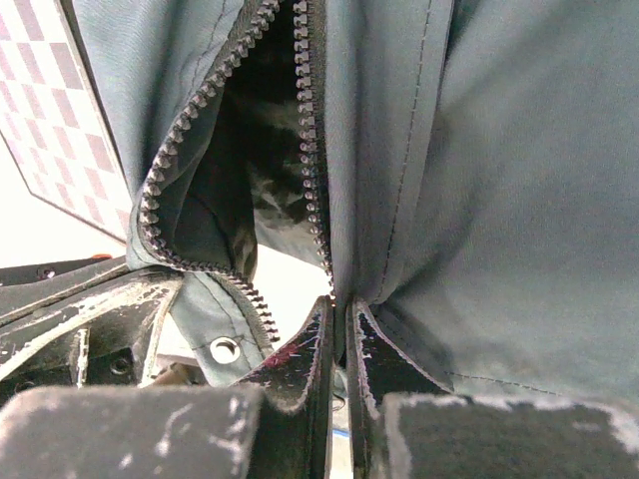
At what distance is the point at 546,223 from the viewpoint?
141 millimetres

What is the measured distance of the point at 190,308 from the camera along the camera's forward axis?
0.168 meters

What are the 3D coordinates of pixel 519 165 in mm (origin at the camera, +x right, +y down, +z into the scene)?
(66, -25, 137)

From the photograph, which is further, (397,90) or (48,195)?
(48,195)

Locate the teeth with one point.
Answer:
(305, 130)

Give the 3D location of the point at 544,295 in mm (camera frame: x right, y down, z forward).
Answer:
(83, 21, 153)

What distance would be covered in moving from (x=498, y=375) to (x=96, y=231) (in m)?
0.460

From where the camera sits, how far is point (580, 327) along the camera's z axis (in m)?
0.150

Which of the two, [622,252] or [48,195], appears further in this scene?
[48,195]

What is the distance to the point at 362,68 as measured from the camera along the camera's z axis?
12.9 cm

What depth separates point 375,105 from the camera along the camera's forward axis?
0.443 ft

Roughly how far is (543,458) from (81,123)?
437mm

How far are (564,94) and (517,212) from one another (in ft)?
0.134

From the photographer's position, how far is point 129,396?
34 mm

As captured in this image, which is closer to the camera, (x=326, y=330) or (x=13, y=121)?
(x=326, y=330)

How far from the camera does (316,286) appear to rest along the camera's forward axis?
0.293 m

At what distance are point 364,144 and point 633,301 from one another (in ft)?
0.347

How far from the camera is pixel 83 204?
485 millimetres
